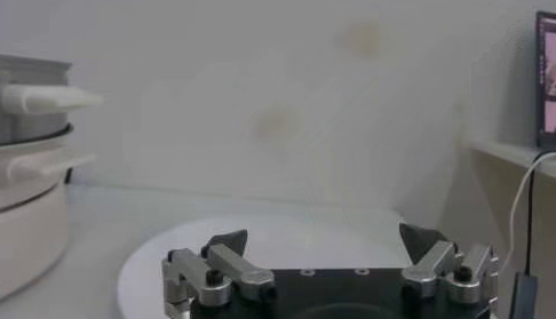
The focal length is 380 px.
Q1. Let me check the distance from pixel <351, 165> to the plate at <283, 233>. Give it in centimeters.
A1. 24.8 cm.

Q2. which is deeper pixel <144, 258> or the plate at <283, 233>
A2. The plate at <283, 233>.

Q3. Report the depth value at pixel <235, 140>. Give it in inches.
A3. 27.9 in.

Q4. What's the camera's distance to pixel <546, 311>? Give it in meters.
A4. 0.776 m.

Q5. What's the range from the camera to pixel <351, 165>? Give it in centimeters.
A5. 72.9 cm.

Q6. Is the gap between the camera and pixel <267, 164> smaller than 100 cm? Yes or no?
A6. Yes.

